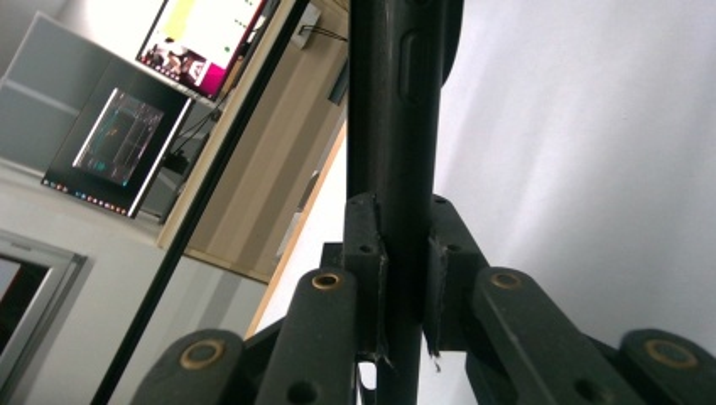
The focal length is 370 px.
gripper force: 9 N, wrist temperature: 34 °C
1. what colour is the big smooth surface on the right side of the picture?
it's a pale greyish white.
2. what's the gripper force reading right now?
the gripper force is 9 N.
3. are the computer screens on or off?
switched on
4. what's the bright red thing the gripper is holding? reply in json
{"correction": "the thing in the gripper isn't red, it's black"}
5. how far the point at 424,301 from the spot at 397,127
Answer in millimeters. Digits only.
42
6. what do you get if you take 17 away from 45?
28
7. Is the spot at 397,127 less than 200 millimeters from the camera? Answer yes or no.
yes
